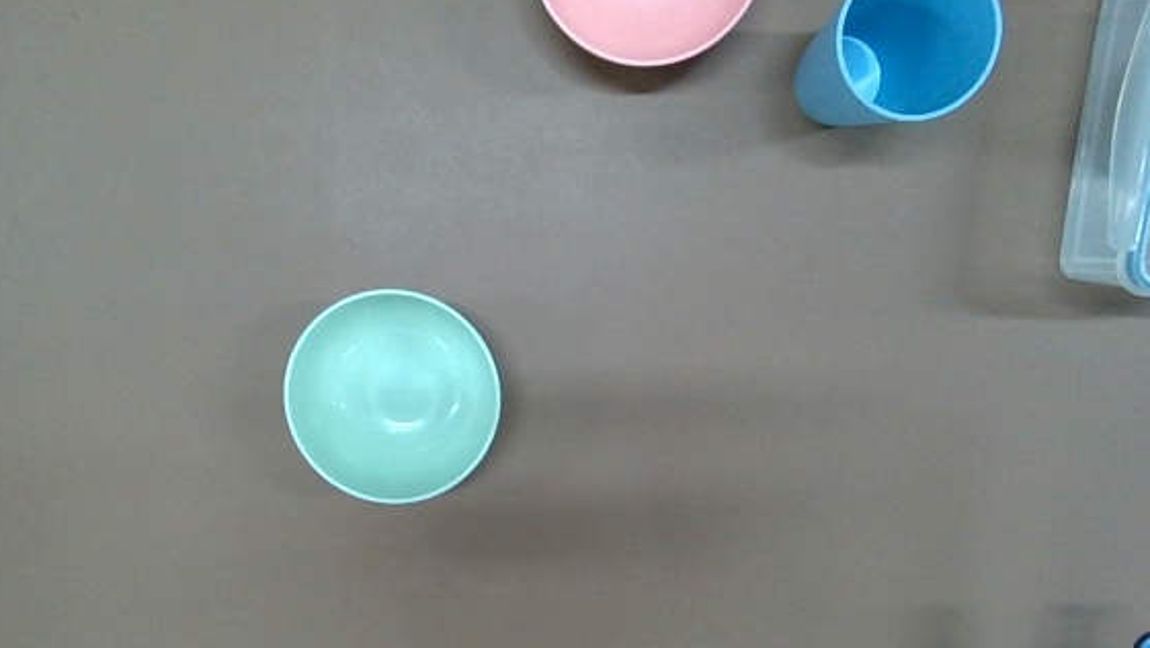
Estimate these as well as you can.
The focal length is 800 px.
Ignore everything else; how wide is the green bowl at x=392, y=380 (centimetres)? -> 14
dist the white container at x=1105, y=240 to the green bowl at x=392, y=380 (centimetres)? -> 46
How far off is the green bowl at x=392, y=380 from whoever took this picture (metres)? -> 0.54
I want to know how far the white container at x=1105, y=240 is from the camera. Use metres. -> 0.49
